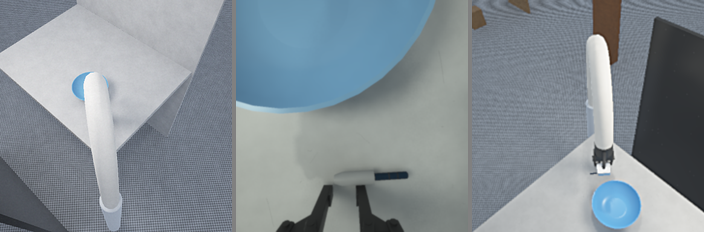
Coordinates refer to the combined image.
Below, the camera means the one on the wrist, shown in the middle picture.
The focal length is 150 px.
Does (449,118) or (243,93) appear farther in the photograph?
(449,118)

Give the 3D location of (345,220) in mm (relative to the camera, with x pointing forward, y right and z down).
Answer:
(142, -6, 99)

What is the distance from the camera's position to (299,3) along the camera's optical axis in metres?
0.12

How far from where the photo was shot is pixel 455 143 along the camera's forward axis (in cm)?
13.8

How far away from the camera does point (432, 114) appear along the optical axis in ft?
0.45

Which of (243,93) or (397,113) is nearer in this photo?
(243,93)

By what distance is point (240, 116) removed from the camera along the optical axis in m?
0.14

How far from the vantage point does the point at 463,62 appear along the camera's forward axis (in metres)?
0.13

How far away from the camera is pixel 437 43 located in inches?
5.17

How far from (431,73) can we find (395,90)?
0.117 feet

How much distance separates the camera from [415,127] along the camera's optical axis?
13.6 cm

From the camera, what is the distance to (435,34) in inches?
5.15

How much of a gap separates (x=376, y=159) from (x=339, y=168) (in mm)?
35

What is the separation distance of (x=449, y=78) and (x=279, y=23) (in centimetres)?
15.4

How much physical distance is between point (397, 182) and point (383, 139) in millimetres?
43

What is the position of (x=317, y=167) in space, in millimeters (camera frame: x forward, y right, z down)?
(139, -31, 48)

